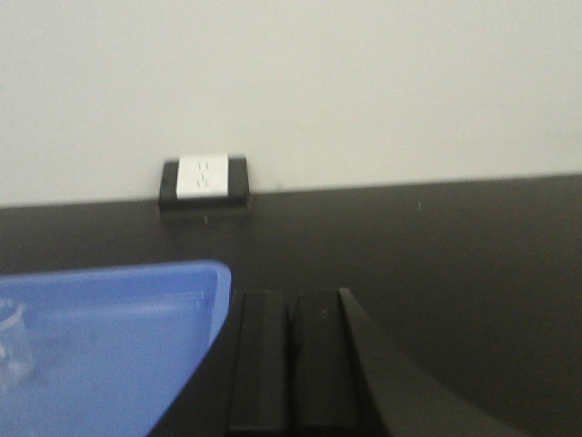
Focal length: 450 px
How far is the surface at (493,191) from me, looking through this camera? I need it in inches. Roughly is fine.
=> around 30 inches
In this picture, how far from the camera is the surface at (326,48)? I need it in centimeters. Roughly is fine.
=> around 76 centimeters
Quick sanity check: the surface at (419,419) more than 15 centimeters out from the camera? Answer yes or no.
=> no
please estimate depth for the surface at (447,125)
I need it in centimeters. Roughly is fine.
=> around 81 centimeters
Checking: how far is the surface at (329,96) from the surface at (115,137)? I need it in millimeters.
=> around 383 millimeters
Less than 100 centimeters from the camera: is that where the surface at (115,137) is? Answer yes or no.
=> yes
